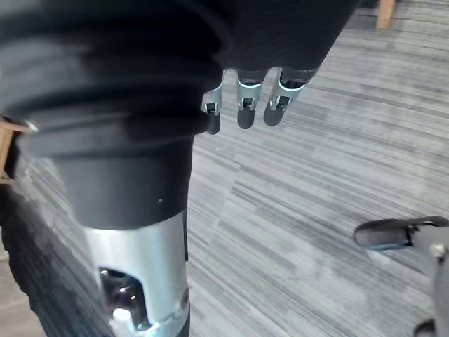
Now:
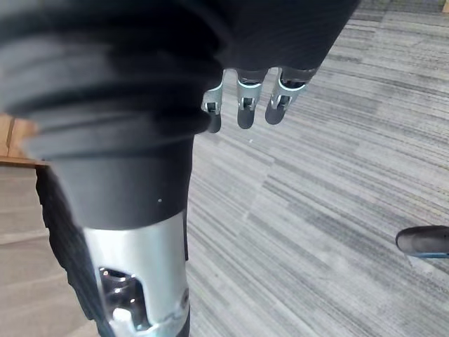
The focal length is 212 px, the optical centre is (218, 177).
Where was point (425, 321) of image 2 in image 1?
[387, 311]
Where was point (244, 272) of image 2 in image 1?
[218, 281]
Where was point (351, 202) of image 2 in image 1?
[312, 202]
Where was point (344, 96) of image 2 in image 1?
[298, 105]
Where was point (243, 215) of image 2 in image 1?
[214, 222]
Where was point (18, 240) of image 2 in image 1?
out of view
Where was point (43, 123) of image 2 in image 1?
on the gripper
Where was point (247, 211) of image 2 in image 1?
[217, 218]
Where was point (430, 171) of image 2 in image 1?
[376, 169]
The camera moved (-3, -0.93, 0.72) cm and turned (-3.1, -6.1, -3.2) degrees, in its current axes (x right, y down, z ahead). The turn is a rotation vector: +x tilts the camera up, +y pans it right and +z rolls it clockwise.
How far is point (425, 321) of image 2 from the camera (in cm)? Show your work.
Match in image 1: (387, 311)
Lens distortion: too large to triangulate
Depth by eye ≈ 44.9 cm
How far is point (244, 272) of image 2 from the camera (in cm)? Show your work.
Match in image 1: (218, 281)
Lens distortion: small
With the camera's turn undone = (218, 281) rotated by (3.1, 6.1, 3.2) degrees = (235, 268)
Shift in x = 235 − 244 = -9 px, too small to triangulate
Depth by eye ≈ 71.3 cm
